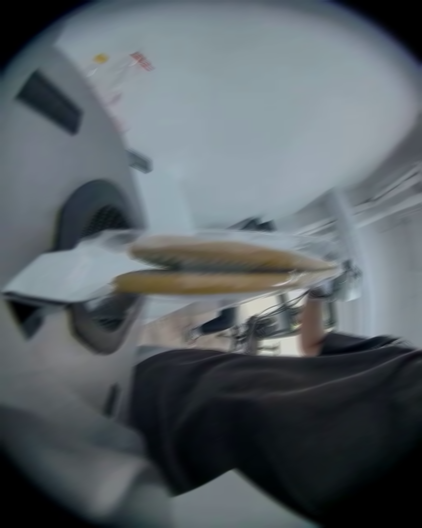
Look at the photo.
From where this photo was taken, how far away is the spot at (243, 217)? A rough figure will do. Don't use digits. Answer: One hundred thirty-eight centimetres
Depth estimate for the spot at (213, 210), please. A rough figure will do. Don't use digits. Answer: One hundred three centimetres
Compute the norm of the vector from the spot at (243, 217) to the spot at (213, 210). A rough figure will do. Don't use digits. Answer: Fifty-one centimetres
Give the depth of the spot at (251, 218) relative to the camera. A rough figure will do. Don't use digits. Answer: One hundred forty-six centimetres
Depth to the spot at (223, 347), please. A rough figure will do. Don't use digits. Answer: One hundred sixty-eight centimetres
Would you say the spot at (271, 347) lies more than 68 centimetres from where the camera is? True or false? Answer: True
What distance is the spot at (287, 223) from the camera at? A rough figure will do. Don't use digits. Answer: One hundred seventy-three centimetres
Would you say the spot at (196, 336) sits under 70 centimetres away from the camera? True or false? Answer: False
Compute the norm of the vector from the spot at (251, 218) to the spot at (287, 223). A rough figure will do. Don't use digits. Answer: Seventy-five centimetres
